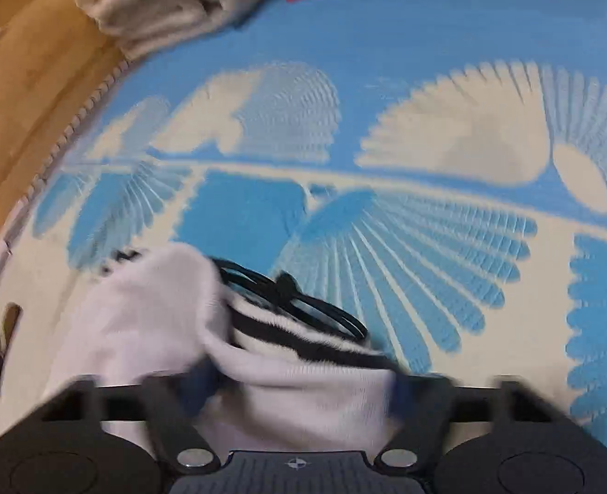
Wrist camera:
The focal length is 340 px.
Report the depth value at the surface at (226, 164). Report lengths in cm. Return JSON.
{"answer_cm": 33.9}
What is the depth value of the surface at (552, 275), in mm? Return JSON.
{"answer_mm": 145}
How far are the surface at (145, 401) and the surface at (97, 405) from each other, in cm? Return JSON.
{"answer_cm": 1.2}
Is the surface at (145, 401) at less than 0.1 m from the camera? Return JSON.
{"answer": true}
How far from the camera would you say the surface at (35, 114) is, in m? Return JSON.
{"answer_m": 0.707}
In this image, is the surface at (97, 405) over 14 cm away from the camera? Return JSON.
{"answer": false}
